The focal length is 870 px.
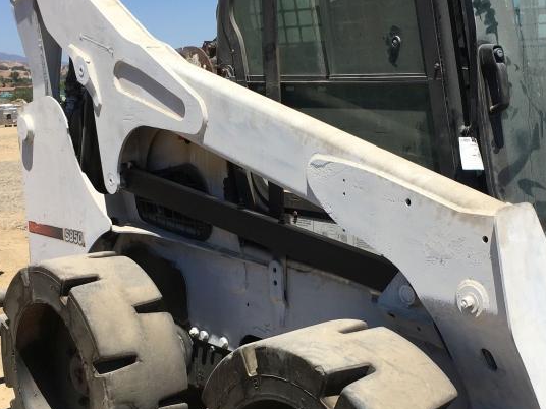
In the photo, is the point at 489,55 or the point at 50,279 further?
the point at 50,279

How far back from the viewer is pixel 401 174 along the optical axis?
9.29 feet

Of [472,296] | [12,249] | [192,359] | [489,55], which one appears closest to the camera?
[472,296]

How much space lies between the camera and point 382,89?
3354 mm

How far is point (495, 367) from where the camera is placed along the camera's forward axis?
2677mm

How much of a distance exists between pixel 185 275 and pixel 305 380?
1814mm

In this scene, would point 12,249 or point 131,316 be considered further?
point 12,249

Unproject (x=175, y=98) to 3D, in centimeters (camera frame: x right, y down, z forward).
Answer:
(-42, -46, 384)

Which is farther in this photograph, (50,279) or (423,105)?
(50,279)

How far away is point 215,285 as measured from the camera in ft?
13.9

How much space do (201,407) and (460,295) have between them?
250 centimetres

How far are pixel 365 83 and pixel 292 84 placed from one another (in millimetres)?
417

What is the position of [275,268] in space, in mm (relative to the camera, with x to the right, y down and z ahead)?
(12, 280, 3809)

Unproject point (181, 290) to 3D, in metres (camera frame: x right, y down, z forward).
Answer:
(-0.46, 0.44, 4.41)

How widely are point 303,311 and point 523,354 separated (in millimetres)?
1336

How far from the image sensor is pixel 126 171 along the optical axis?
4.41 metres

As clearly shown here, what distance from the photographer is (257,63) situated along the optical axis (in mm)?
3927

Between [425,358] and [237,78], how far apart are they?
70.0 inches

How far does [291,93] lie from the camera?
3.75 m

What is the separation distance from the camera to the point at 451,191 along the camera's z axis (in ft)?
8.84

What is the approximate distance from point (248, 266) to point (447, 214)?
1.53m

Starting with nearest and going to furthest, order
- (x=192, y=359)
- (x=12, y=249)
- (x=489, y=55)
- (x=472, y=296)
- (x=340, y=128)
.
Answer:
(x=472, y=296), (x=489, y=55), (x=340, y=128), (x=192, y=359), (x=12, y=249)

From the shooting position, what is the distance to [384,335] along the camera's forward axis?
9.43 ft
